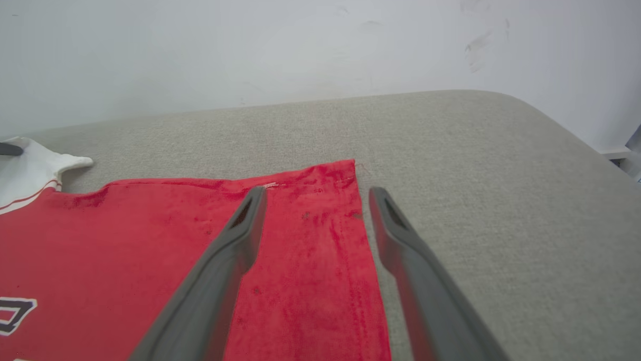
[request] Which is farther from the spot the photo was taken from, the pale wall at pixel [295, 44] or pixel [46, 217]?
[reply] The pale wall at pixel [295, 44] lies farther out.
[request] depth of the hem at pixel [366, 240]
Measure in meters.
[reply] The depth is 0.183 m.
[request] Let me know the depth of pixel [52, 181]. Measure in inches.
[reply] Its depth is about 9.5 in.
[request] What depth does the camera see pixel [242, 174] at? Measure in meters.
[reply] It's roughly 0.246 m from the lens.
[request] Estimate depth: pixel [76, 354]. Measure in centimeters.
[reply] It's roughly 13.6 cm from the lens.
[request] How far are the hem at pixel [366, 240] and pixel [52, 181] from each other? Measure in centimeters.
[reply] roughly 30.7 cm
